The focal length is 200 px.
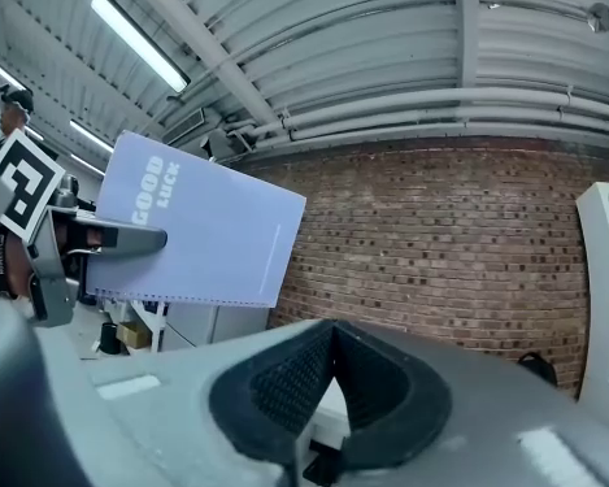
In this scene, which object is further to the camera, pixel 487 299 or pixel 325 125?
pixel 325 125

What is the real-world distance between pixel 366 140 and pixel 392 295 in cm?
137.4

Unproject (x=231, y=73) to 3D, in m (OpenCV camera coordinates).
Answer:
(-0.717, -1.506, 1.382)

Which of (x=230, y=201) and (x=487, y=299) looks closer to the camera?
(x=230, y=201)

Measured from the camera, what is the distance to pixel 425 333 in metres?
1.02

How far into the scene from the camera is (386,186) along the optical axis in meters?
1.40

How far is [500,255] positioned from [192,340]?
6.529 ft

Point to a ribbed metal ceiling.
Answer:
(347, 9)

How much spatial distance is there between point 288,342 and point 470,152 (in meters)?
1.81

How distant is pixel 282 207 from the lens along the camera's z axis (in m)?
0.28

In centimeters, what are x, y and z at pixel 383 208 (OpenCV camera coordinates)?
(58.9, -25.9, 136.7)

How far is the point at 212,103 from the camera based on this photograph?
1921 millimetres

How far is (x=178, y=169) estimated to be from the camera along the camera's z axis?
0.683ft

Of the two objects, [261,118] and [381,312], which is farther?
[261,118]

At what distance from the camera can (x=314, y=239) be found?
159.0 cm

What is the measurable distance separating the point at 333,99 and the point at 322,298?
71.11 inches

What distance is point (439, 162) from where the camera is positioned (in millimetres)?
1225

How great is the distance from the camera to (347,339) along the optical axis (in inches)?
3.72
